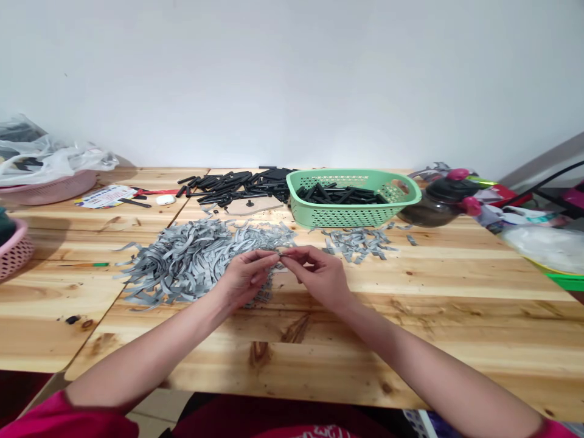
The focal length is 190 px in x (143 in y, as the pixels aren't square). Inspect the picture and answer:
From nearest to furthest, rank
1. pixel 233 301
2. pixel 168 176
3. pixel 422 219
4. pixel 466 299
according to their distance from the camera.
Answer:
pixel 233 301, pixel 466 299, pixel 422 219, pixel 168 176

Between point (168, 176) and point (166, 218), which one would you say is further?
point (168, 176)

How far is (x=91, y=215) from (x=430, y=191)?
2.880 feet

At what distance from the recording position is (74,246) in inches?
14.35

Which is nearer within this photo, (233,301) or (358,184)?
(233,301)

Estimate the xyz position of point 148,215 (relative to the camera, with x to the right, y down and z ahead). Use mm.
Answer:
(-398, -13, 470)

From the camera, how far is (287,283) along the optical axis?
1.186ft

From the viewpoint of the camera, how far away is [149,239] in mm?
400

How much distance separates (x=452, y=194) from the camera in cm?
45.4

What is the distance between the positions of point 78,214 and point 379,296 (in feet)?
2.581

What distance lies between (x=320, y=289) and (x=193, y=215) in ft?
1.328

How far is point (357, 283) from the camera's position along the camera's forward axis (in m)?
0.379

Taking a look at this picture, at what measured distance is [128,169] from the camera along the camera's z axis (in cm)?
68.8

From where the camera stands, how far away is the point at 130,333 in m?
0.258

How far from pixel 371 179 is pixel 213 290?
0.521 meters

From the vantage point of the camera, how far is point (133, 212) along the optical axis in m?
0.476

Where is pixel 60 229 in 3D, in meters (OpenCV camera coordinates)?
(-0.600, 0.037, 0.402)

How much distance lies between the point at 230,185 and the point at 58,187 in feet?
1.661

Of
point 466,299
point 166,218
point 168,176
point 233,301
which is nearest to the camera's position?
point 233,301

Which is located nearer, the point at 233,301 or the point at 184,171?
the point at 233,301

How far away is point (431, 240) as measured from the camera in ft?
1.634

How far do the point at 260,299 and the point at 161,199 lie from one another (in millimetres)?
478

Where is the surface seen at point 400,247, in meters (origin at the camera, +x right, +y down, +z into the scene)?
(0.237, 0.084, 0.468)
